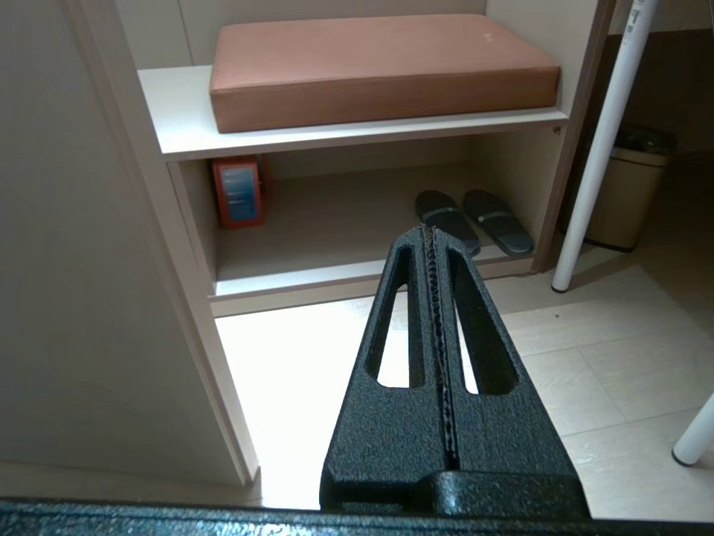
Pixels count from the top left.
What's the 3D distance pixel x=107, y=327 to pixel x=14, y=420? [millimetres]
354

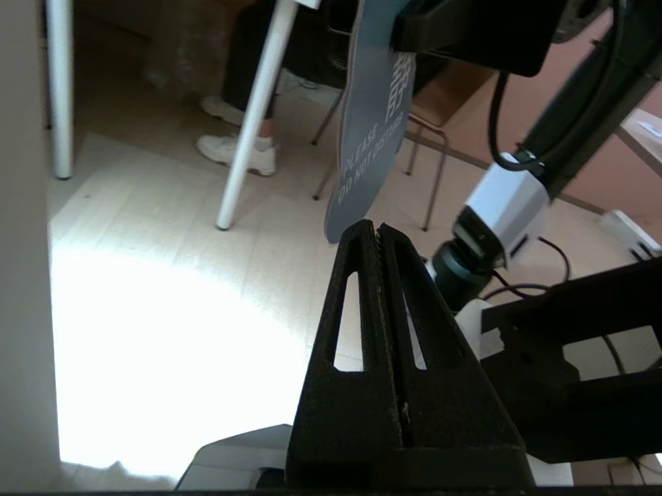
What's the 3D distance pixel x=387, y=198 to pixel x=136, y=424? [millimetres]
1223

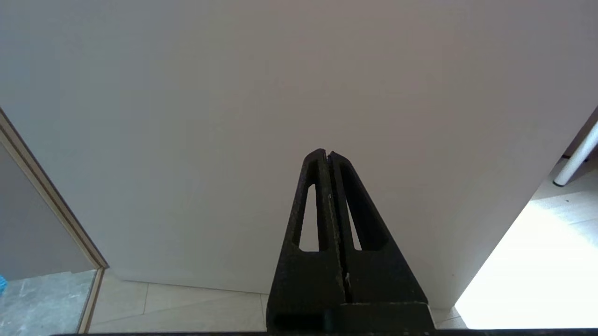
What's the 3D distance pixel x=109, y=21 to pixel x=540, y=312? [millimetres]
1183

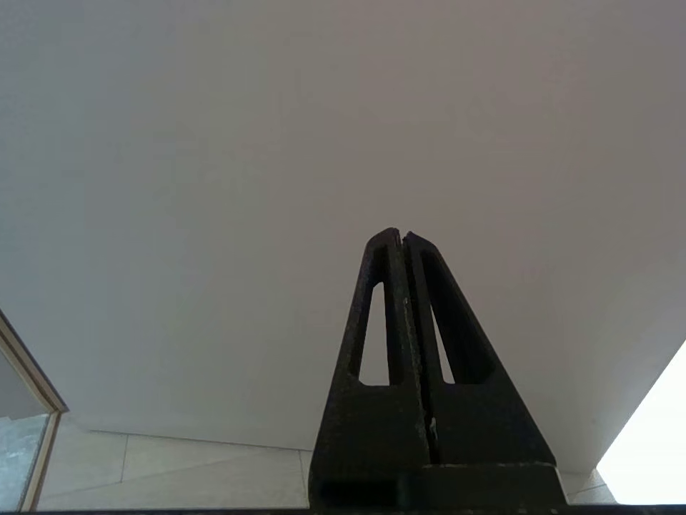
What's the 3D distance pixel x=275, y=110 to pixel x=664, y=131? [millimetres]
360

